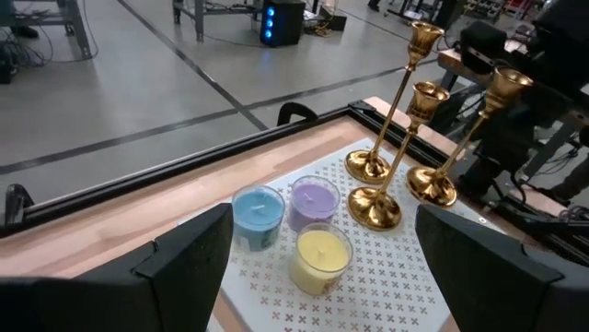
How far should the jaws open to grab the yellow candle jar at (322, 257)?
A. 7 centimeters B. 5 centimeters
Answer: B
How far from the camera would you say the candle stick holder at (366, 166) is?
A. 9 centimeters B. 19 centimeters C. 41 centimeters
Answer: C
Range to the purple candle jar at (316, 193)?
A. 16 centimeters B. 60 centimeters C. 31 centimeters
Answer: C
The yellow candle jar at (322, 257) — depth?
A. 13 centimeters B. 50 centimeters C. 25 centimeters
Answer: C
I need the actual distance from the blue candle at (259, 203) to the yellow candle jar at (322, 257), not the on-screen one.
A. 4 centimeters B. 16 centimeters C. 8 centimeters D. 2 centimeters
Answer: C
